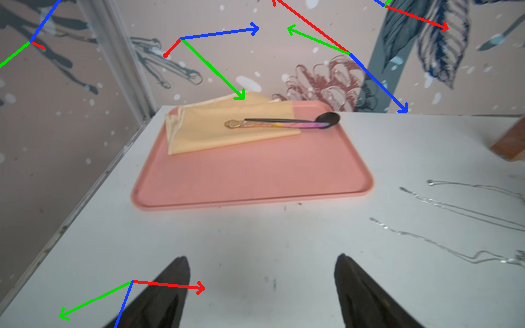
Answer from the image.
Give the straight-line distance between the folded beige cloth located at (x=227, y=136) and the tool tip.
29.9 cm
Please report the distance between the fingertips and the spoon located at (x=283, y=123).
33.5 cm
